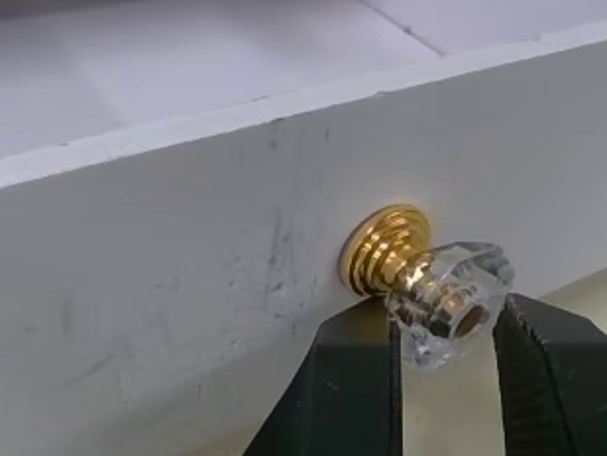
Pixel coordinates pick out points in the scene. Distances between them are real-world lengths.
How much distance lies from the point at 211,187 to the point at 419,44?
0.410ft

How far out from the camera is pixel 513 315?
8.9 cm

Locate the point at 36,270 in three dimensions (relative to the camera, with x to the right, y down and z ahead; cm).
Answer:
(-2.5, 0.4, 7.6)

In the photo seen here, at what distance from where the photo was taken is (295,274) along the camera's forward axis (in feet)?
0.299

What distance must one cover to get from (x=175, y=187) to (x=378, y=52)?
0.119m

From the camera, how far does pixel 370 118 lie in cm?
8.4

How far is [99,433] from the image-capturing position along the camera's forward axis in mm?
91

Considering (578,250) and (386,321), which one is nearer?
(386,321)

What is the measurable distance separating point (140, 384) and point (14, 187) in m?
0.029

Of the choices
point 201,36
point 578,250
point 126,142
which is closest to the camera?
point 126,142

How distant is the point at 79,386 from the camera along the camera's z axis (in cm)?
8.6

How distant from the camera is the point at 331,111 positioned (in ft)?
0.266

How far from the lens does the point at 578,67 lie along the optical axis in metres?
0.096

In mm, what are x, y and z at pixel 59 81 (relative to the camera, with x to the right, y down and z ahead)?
(-52, -32, 174)

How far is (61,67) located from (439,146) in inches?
4.50

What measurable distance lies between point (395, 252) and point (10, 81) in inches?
4.50

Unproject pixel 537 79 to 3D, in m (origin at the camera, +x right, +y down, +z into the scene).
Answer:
(0.029, -0.018, 0.094)

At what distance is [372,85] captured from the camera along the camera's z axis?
84 mm

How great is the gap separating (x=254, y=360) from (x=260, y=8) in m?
0.129

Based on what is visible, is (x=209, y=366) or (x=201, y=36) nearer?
(x=209, y=366)

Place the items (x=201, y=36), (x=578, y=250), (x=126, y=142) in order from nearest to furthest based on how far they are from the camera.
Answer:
1. (x=126, y=142)
2. (x=578, y=250)
3. (x=201, y=36)

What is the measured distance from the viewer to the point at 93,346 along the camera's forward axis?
0.277ft
